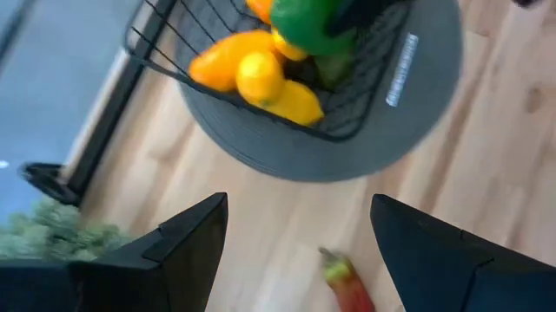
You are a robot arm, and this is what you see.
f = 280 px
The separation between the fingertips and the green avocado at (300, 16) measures 0.200 m.
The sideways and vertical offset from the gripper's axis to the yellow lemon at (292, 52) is 0.002 m right and 0.060 m up.
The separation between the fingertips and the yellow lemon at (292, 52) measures 0.230 m.
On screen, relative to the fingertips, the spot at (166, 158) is higher.
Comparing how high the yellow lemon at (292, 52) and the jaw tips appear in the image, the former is higher.
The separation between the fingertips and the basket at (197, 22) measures 0.348 m.
